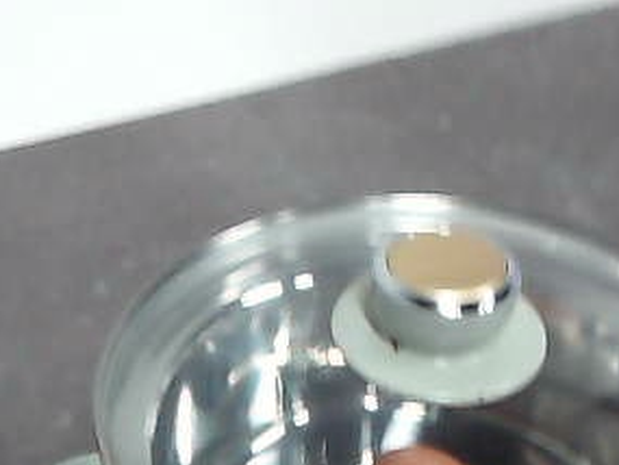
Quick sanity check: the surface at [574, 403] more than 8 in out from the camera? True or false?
true
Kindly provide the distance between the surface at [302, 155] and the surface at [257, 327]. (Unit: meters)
0.369 m
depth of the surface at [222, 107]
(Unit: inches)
33.0 in
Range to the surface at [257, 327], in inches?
16.3 in
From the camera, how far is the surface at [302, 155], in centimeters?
77.0 cm
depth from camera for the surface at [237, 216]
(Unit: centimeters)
70.3 cm
